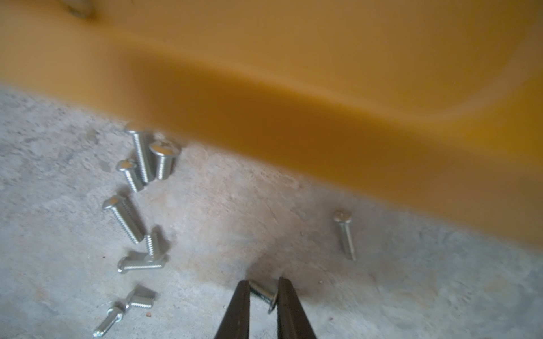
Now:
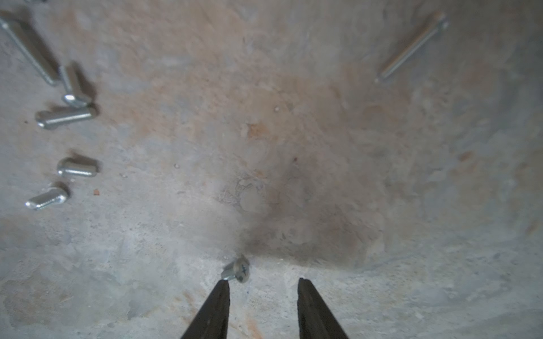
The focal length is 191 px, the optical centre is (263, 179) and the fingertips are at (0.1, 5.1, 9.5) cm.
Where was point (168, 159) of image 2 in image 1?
[218, 301]
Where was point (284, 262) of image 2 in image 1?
out of view
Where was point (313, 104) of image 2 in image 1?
[352, 283]
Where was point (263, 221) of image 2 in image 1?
out of view
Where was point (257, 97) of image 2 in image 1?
[305, 271]
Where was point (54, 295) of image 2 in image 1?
out of view
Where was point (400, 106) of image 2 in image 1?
[428, 296]
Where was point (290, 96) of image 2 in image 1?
[334, 275]
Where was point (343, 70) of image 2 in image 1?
[381, 264]
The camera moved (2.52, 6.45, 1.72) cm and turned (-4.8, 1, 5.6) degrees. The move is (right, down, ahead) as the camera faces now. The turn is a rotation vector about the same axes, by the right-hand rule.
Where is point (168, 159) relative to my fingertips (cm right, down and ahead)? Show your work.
Match in image 1: (218, 301)
Lens distortion: small
Without the rotation = (218, 301) rotated by (4.8, -1, -5.6) degrees = (228, 284)
Parallax in y = 284 - 159 = 125 px
Pixels from centre = 284 - 179 = 105 px
Depth = (focal length × move down - pixels from centre × move ahead) / parallax = (191 × 6.45 - 105 × 1.72) / 125 = (1231.95 - 180.6) / 125 = 1051.35 / 125 = 8.4 cm
Right of the camera = (x - centre x) × depth / focal length = (168 - 263) × 8.4 / 191 = -4.2 cm
Down from the camera = (y - centre y) × depth / focal length = (159 - 179) × 8.4 / 191 = -0.9 cm
Offset = (right, down, depth) - fingertips = (-4.2, -0.9, 8.4) - (0.1, 5.1, 9.5) = (-4.3, -6.0, -1.1) cm
Between the fingers? no
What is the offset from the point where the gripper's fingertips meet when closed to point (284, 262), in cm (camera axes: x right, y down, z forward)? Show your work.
Match in image 1: out of view, so can't triangulate
Estimated depth ≈ 10.8 cm
Right of the camera ≈ 1.2 cm
Down from the camera ≈ 4.4 cm
Offset = (right, down, depth) - fingertips = (1.2, 4.4, 10.8) - (0.1, 5.1, 9.5) = (1.1, -0.7, 1.3) cm
Between the fingers? maybe
